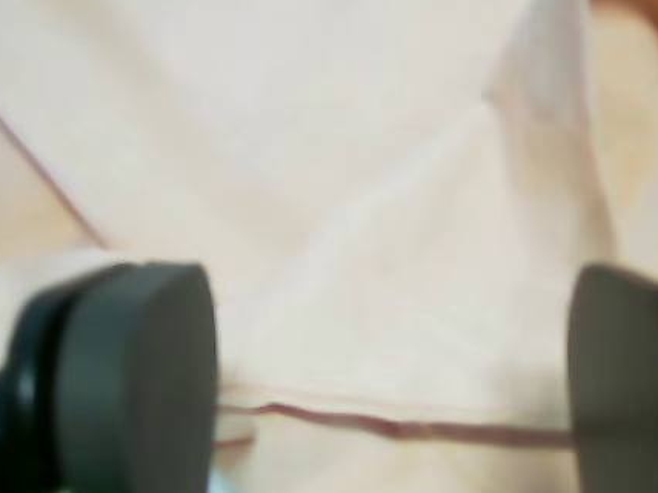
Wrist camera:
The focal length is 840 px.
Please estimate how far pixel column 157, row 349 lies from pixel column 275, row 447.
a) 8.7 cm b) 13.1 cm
a) 8.7 cm
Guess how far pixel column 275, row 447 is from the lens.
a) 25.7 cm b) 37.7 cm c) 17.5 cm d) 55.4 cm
c) 17.5 cm
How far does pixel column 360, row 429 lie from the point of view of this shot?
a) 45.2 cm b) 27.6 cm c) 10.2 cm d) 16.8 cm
d) 16.8 cm
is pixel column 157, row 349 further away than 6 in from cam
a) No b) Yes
a) No
